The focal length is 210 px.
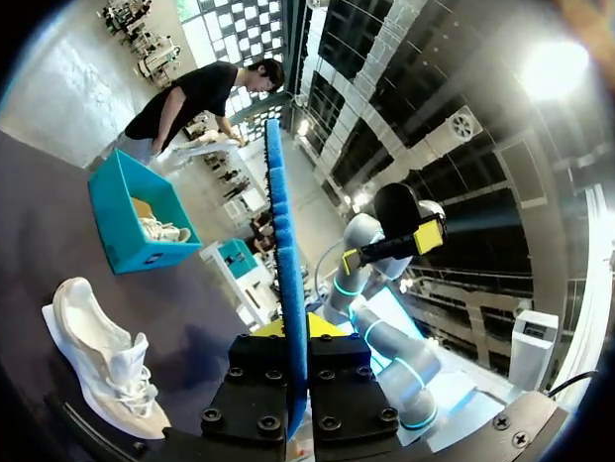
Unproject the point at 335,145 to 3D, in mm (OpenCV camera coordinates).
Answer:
(1045, -3194, 7322)

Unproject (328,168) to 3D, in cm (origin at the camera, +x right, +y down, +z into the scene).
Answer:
(86.0, -258.1, 831.8)

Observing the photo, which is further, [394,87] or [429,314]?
[429,314]

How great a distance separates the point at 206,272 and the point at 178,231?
0.419 m

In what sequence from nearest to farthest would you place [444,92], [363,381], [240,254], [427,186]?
[363,381], [240,254], [444,92], [427,186]

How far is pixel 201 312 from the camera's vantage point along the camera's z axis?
65.7cm

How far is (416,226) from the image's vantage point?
268 millimetres

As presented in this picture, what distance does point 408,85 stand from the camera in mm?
3676

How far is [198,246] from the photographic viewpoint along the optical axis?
68.5cm

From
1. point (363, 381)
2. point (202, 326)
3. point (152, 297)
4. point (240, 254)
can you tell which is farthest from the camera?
point (240, 254)

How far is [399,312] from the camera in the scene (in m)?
1.908

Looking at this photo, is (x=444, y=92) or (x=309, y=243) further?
(x=309, y=243)

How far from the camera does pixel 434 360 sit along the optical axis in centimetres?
36.7

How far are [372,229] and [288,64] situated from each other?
8.248 meters

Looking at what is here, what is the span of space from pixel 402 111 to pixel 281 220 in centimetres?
578.8

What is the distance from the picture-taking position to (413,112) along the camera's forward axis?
4066 millimetres

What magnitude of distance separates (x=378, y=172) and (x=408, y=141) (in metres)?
1.753

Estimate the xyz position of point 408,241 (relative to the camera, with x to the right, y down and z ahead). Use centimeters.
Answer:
(14.1, 1.4, 26.8)

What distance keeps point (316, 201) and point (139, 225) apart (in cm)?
780.5

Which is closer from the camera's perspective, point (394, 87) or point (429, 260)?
point (394, 87)

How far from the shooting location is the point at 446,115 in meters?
3.338

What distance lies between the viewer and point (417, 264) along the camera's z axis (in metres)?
6.762

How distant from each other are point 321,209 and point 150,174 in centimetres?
756.0
